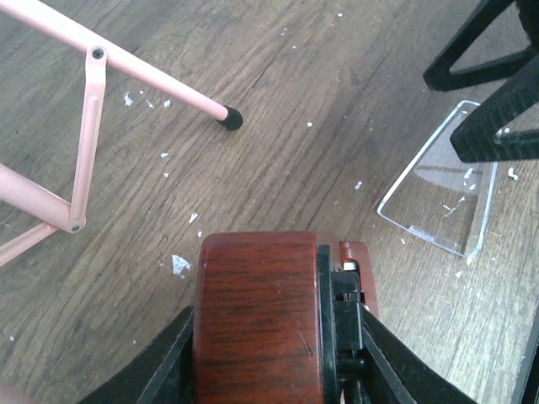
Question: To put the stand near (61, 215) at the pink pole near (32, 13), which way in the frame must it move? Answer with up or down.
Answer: up

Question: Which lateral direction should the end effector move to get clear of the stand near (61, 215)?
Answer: right

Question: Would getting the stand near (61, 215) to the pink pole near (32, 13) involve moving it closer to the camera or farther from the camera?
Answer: closer

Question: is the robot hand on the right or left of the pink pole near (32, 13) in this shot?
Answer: right

